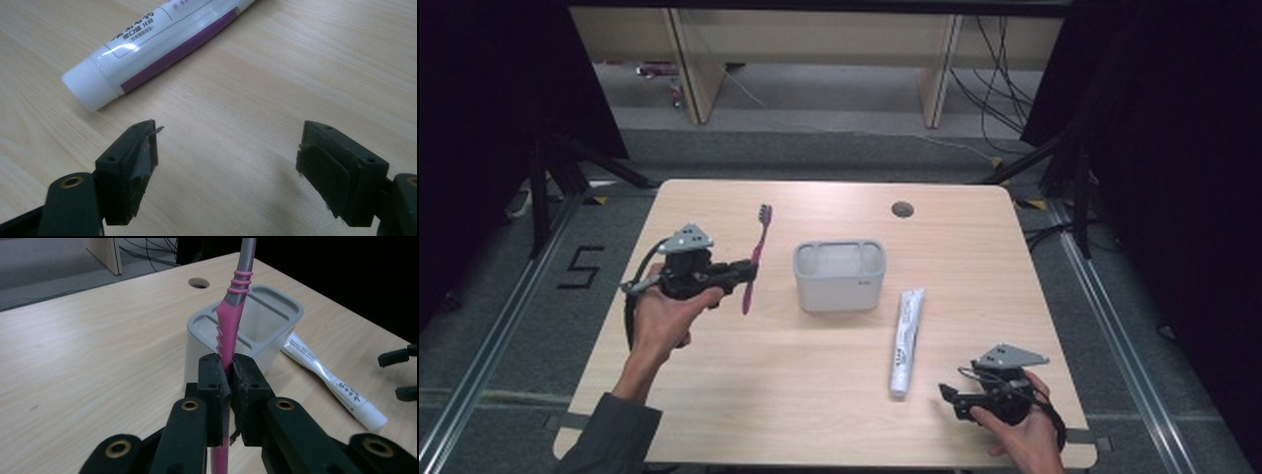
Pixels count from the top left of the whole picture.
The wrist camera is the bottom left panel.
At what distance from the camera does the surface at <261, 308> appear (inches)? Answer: Roughly 10.8 inches.
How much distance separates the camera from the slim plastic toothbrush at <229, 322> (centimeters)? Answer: That's 9.2 centimeters.
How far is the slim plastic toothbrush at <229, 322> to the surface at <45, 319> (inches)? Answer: It's about 14.4 inches.
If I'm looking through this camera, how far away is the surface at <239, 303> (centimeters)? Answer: I'd estimate 9.0 centimeters.
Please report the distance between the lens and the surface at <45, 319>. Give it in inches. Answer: Roughly 13.2 inches from the viewpoint.
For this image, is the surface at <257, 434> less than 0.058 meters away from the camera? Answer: No.
